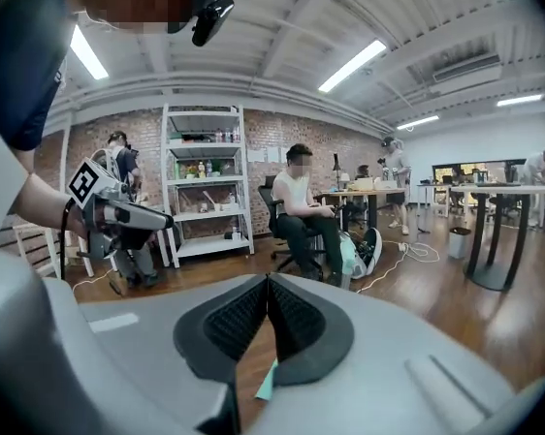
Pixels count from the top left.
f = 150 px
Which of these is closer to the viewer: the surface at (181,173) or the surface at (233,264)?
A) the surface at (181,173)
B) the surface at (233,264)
B
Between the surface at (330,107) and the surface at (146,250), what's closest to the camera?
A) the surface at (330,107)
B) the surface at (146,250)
B
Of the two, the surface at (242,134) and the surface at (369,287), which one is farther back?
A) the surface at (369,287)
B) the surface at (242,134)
B
